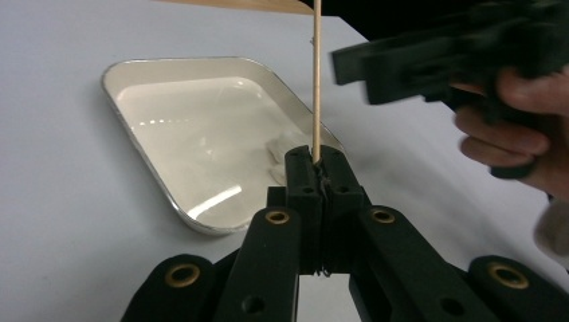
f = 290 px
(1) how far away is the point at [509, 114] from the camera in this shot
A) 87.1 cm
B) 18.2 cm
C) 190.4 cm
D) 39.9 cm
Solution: B
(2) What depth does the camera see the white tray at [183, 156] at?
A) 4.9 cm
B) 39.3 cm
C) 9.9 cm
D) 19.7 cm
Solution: D
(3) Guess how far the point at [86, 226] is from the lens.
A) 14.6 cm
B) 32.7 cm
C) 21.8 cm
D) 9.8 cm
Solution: A
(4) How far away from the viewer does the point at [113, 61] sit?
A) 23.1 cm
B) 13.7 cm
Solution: A
